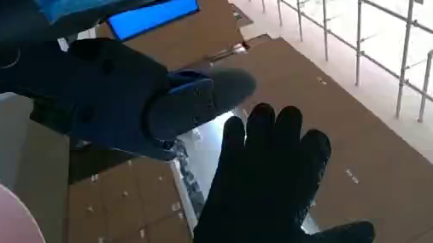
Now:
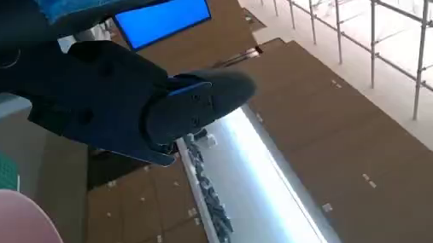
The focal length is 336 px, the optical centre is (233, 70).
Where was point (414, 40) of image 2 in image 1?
[399, 39]
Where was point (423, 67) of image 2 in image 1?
[406, 66]
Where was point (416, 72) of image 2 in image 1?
[400, 71]
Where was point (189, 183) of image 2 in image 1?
[173, 178]
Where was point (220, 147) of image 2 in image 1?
[205, 142]
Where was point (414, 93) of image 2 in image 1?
[397, 91]
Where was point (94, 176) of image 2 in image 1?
[75, 169]
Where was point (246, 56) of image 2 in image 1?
[233, 52]
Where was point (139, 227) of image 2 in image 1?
[122, 221]
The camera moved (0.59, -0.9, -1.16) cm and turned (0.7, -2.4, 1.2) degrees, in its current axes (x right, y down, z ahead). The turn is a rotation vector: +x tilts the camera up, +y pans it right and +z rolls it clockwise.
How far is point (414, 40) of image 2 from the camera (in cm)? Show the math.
Match in image 1: (399, 39)
Lens distortion: small
Without the rotation = (399, 39) rotated by (-0.7, 2.4, -1.2) degrees = (416, 39)
Disparity in x = 416 − 414 = 2 px, too small to triangulate
Estimated depth ≈ 295.0 cm
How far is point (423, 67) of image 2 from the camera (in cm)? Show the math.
Match in image 1: (406, 66)
Lens distortion: small
Without the rotation = (406, 66) rotated by (-0.7, 2.4, -1.2) degrees = (424, 66)
Disparity in x = 424 − 423 = 1 px, too small to triangulate
Estimated depth ≈ 288.7 cm
